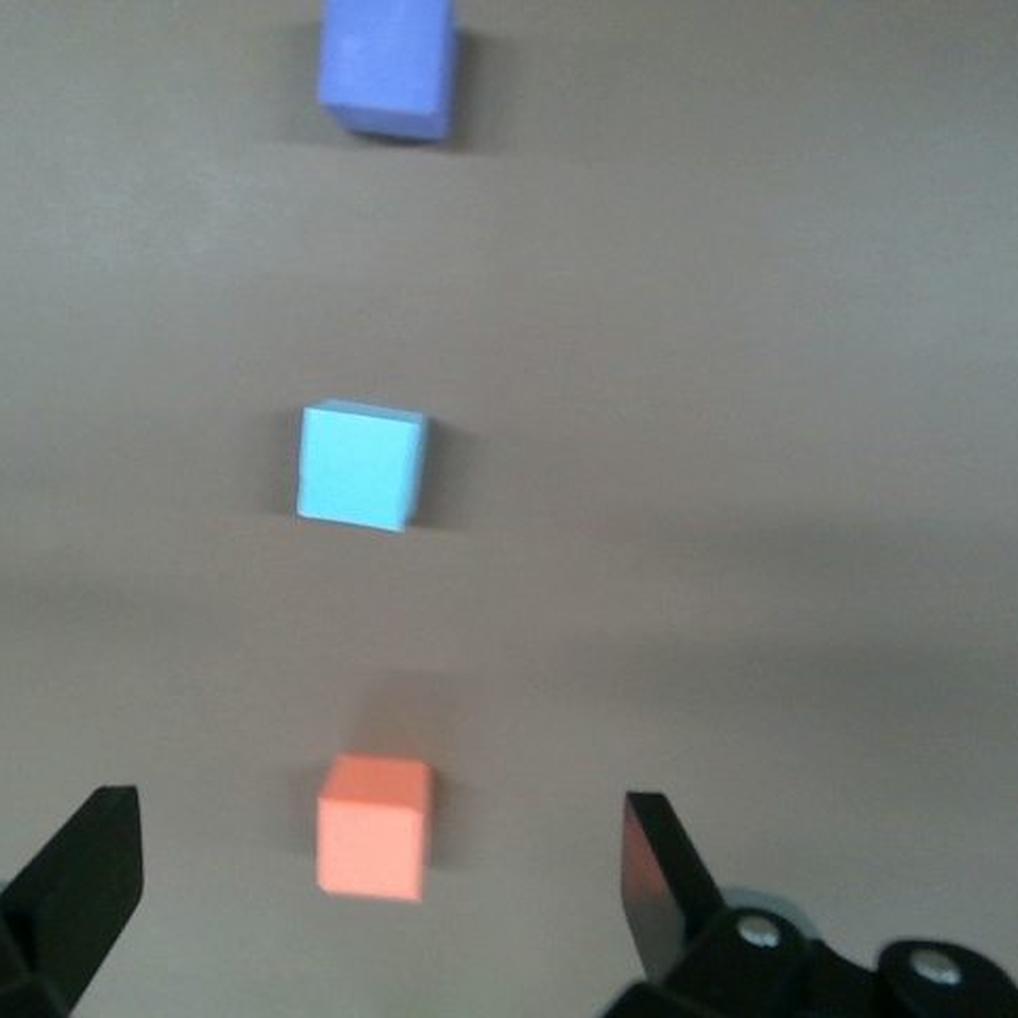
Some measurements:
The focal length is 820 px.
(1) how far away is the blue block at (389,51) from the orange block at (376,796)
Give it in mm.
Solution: 421 millimeters
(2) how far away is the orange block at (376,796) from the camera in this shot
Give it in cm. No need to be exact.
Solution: 51 centimeters.
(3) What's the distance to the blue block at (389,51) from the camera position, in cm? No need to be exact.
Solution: 41 centimeters from the camera.
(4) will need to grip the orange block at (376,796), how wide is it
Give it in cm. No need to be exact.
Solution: Looks like 7 centimeters.
